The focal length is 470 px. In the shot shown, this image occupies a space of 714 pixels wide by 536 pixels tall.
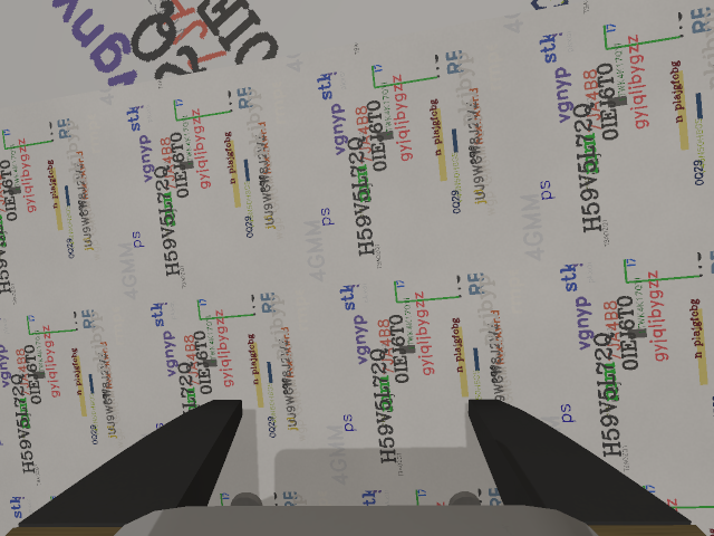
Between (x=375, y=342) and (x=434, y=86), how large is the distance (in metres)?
0.077

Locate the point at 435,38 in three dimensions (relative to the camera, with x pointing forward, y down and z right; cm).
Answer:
(13.4, -6.5, 2.2)

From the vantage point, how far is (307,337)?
14.5 cm

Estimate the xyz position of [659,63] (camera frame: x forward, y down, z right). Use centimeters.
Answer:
(12.5, -5.4, 8.1)

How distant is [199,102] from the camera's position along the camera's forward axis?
14.7 cm

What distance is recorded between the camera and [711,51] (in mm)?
123

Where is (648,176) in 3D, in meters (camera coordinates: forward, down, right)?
(0.127, -0.025, 0.079)

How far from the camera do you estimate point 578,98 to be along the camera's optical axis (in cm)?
12.9

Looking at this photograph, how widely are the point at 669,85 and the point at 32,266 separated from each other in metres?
0.202

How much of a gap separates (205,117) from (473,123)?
82 mm

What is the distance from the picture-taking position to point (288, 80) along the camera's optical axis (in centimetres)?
14.2

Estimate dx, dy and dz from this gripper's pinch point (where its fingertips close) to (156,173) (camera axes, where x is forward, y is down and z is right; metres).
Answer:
(0.018, -0.069, -0.064)

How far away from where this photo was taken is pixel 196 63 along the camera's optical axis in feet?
0.482

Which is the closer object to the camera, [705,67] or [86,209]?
[705,67]

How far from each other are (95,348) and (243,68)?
0.104 m

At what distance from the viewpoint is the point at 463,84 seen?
0.439ft

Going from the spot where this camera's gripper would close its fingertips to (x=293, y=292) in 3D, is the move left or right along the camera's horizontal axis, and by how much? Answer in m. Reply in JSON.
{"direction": "left", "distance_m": 0.019}

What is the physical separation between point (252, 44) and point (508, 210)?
3.61 inches

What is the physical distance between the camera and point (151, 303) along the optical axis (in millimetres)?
154

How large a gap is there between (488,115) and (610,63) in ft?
0.113

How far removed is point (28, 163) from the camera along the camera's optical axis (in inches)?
6.24

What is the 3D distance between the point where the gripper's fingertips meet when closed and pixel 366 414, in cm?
1.2
